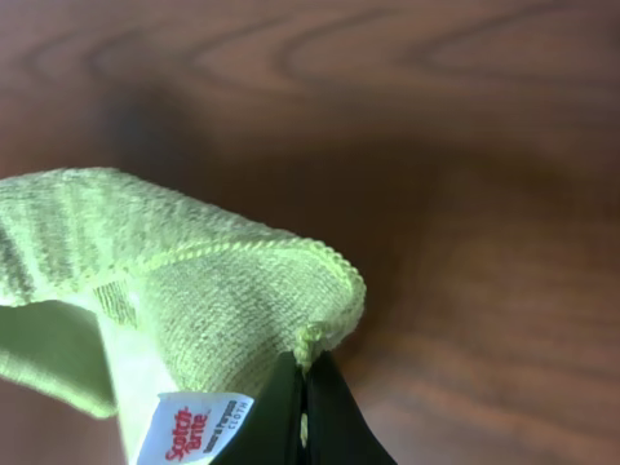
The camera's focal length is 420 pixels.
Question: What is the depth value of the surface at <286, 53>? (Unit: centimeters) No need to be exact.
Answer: The camera is 33 centimeters from the surface at <286, 53>.

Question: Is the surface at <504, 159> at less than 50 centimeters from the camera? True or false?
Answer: True

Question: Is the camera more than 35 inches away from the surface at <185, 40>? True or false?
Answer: False

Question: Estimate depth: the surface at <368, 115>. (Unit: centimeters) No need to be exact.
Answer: I'd say 30 centimeters.

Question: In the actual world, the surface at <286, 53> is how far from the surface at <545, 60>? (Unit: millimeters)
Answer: About 185 millimeters.

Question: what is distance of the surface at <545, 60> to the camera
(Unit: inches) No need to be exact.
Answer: Maybe 11 inches.

